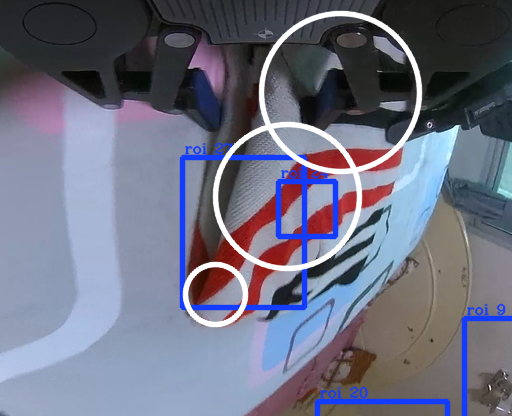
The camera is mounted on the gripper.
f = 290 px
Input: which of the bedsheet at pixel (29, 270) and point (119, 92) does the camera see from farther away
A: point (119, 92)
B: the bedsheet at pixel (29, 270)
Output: B: the bedsheet at pixel (29, 270)
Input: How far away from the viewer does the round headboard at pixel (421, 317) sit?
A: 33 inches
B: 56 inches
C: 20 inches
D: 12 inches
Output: B: 56 inches
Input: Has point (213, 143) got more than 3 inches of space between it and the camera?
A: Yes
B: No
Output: A: Yes
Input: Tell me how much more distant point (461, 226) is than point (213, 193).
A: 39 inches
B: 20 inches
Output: A: 39 inches
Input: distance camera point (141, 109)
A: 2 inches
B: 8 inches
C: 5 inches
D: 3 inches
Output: C: 5 inches
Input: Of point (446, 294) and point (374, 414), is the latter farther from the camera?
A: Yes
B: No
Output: A: Yes
